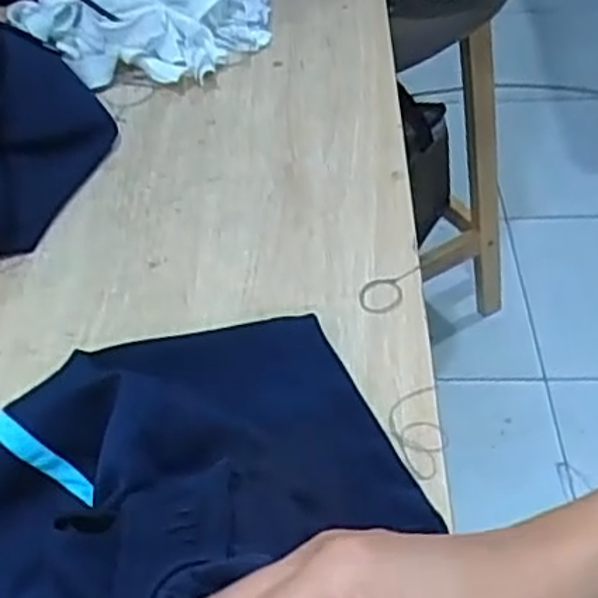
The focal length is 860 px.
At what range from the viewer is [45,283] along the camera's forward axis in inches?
20.48

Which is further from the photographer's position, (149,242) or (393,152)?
(393,152)

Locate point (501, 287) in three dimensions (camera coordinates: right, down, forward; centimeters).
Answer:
(35.9, -2.0, 155.5)

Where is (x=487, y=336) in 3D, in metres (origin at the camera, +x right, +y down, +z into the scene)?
(0.321, 0.065, 1.496)

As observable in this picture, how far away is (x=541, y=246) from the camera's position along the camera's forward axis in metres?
1.616

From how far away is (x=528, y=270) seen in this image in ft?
5.185

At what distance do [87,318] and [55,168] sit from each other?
0.137 m

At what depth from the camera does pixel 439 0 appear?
2.968 ft

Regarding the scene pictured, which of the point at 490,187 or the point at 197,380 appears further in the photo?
the point at 490,187

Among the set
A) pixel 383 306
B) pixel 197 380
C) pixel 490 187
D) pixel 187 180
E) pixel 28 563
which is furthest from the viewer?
pixel 490 187

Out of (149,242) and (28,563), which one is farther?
(149,242)

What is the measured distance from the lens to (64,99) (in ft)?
2.027

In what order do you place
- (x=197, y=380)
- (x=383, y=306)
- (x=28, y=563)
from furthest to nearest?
(x=383, y=306), (x=197, y=380), (x=28, y=563)

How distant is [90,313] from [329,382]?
0.150 metres

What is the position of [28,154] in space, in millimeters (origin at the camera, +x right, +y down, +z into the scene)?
(-184, -99, 573)

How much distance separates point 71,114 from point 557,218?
125.8cm

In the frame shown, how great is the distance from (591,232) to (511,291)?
0.768 feet

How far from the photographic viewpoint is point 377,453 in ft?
1.406

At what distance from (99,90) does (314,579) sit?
1.515 feet

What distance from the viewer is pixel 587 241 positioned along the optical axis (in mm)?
1645

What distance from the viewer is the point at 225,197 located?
57.2 centimetres

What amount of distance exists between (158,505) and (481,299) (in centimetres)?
121.2

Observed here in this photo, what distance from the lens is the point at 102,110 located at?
0.616 meters
